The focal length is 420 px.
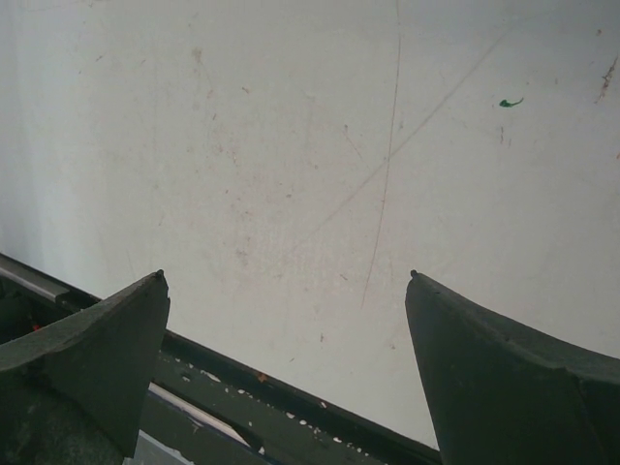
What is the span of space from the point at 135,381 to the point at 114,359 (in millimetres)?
17

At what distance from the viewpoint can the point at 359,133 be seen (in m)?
0.294

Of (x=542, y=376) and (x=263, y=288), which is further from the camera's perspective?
(x=263, y=288)

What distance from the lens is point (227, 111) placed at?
338mm

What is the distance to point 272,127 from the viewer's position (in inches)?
12.70

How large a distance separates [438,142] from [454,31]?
6.6 centimetres

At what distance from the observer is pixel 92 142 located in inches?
16.54

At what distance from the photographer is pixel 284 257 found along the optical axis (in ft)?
1.128

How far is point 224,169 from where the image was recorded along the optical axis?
352 mm

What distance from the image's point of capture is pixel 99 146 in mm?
416

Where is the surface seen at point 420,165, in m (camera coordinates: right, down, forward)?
(0.073, -0.045, 0.280)

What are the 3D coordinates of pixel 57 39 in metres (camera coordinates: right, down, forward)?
(-0.258, -0.198, 0.411)

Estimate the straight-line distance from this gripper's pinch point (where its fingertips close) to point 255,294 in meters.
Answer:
0.223

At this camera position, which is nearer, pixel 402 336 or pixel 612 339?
pixel 612 339

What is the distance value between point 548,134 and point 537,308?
0.107m

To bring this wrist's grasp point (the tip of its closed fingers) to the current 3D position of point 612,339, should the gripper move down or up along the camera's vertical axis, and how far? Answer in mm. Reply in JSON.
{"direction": "down", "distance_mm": 46}

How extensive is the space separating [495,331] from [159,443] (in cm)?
48.3

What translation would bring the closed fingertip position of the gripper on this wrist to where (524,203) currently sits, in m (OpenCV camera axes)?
(0.138, -0.034, 0.109)

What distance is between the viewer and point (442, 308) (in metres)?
0.118

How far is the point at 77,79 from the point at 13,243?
0.261m

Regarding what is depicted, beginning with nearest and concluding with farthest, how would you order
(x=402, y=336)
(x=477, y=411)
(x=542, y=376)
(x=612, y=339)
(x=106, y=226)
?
(x=542, y=376) < (x=477, y=411) < (x=612, y=339) < (x=402, y=336) < (x=106, y=226)

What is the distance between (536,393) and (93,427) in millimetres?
90

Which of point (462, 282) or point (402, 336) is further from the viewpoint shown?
point (402, 336)

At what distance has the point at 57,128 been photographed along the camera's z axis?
1.447 feet

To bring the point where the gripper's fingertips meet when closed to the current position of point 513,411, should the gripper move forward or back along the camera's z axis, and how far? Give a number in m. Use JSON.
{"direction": "back", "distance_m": 0.069}

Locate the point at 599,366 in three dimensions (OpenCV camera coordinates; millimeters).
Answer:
(50, 23, 74)

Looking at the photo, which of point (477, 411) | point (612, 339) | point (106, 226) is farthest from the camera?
point (106, 226)
